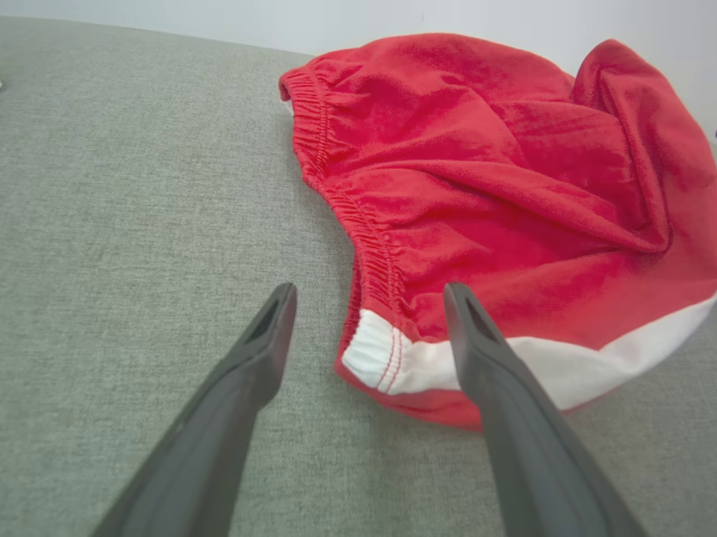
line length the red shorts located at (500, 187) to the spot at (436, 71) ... 9 centimeters
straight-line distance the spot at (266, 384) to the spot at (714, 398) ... 22 centimeters
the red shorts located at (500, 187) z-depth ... 18 centimeters
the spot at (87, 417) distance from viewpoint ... 12 centimeters
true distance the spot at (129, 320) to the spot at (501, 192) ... 17 centimeters
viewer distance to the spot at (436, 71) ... 22 centimeters
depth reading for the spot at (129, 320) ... 14 centimeters
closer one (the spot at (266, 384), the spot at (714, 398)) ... The spot at (266, 384)
